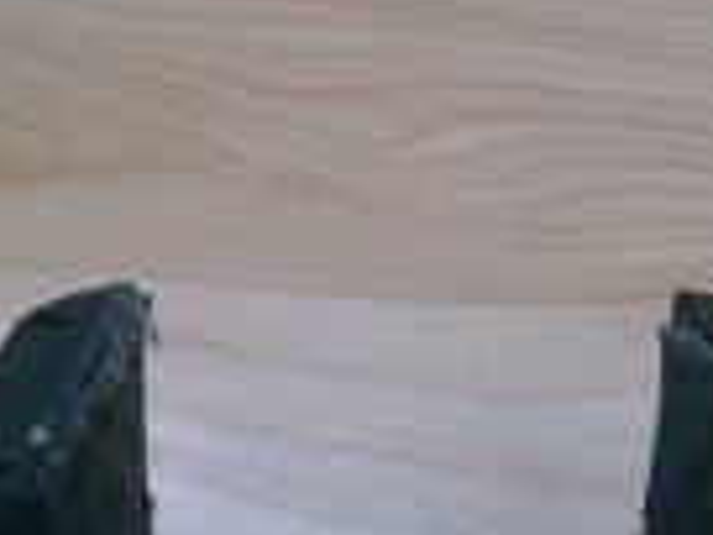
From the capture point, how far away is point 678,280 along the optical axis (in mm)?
163

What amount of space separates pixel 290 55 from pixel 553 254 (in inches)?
2.42

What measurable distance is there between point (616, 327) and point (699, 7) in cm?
7.2

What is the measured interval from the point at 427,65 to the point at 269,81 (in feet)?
0.087

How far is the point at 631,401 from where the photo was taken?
0.150m

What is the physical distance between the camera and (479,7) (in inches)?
8.05

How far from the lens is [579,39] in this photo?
19.8cm

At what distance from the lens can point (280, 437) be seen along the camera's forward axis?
5.85 inches

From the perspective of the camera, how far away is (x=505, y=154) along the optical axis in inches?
7.11

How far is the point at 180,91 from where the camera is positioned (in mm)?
194

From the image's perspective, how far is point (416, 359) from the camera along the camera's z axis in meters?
0.156

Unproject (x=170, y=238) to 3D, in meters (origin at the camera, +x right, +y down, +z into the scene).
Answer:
(-0.028, -0.004, 0.172)

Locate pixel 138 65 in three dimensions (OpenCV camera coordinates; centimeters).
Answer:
(-3.8, -3.5, 19.8)

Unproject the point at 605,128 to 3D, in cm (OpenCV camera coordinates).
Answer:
(3.9, -2.2, 18.3)

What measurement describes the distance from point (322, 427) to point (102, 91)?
0.257 ft

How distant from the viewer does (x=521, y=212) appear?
6.79 inches
